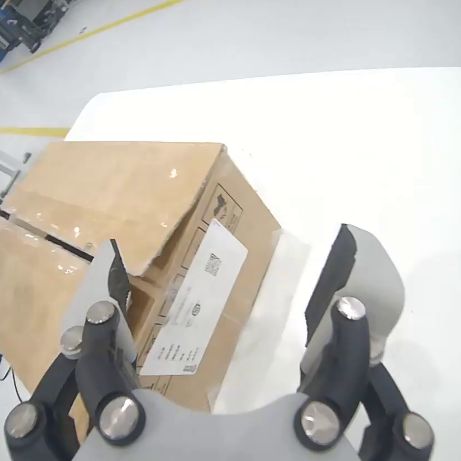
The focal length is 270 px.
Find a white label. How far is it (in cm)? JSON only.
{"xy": [180, 345], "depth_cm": 21.7}
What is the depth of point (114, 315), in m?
0.088
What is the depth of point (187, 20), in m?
2.043
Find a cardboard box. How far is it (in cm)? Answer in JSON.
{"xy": [155, 198], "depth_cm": 21.6}
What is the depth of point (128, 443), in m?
0.053
